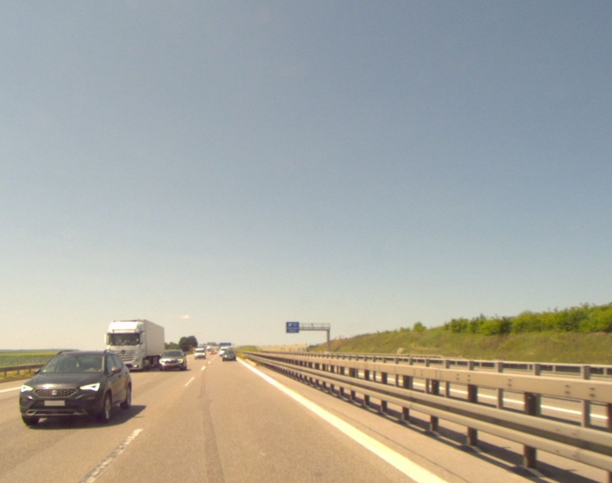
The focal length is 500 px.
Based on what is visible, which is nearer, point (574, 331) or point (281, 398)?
point (281, 398)

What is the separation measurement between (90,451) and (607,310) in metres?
53.3

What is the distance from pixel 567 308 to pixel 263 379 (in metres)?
49.2

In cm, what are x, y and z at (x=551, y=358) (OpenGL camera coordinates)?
(2060, -1044, -4625)

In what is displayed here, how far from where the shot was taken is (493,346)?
59293 mm

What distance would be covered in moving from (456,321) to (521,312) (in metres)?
10.3

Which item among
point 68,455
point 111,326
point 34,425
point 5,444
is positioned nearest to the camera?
point 68,455

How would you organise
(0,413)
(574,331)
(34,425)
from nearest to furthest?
(34,425), (0,413), (574,331)

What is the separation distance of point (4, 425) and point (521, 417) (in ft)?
39.1

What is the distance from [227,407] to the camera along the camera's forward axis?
13223mm

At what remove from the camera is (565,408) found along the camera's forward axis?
5.14 meters

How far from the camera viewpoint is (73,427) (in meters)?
9.72

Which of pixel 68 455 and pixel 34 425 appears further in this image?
pixel 34 425

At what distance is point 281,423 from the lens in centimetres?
1036

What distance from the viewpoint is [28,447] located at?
756cm

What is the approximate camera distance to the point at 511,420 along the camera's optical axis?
36.9ft

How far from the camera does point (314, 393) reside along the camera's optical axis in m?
16.9

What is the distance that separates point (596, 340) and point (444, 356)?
15.4 m

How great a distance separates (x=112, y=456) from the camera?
701cm

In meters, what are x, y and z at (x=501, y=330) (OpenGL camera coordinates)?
(22.01, -10.78, -62.03)

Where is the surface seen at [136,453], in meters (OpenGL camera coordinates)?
(-2.71, -3.33, -7.18)

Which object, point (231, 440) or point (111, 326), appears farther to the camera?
point (111, 326)

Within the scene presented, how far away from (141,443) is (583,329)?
5002 cm
